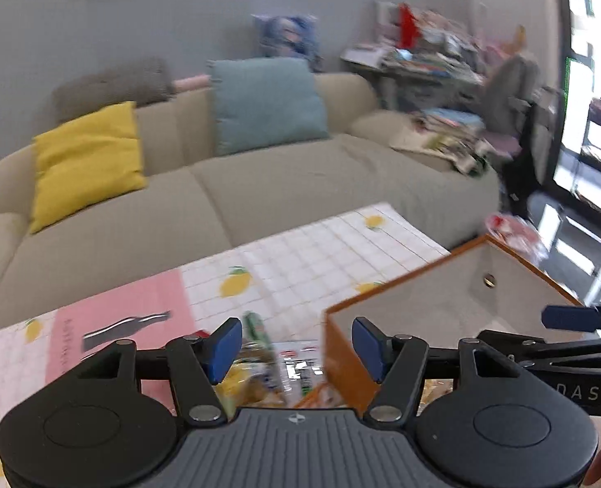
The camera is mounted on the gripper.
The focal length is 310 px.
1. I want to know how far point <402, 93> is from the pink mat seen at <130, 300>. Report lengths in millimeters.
about 1600 mm
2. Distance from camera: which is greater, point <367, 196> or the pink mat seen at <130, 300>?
point <367, 196>
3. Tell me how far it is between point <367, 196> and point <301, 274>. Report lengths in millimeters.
about 347 mm
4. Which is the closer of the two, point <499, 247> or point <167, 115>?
point <499, 247>
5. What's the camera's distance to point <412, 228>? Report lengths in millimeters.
about 645 mm
